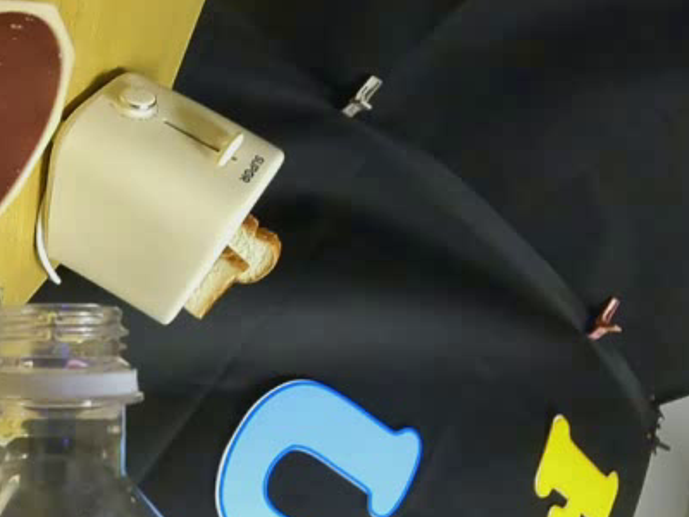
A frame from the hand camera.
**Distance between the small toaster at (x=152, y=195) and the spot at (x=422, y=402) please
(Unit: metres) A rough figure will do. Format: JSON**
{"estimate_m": 0.65}

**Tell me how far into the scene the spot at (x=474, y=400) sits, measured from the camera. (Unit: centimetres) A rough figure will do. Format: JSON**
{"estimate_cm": 97}

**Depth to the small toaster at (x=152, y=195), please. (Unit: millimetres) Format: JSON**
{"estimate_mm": 386}

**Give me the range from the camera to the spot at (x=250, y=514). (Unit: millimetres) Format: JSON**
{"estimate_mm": 643}

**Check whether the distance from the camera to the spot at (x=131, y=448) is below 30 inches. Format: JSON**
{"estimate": true}

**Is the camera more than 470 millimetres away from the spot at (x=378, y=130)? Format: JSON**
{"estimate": true}

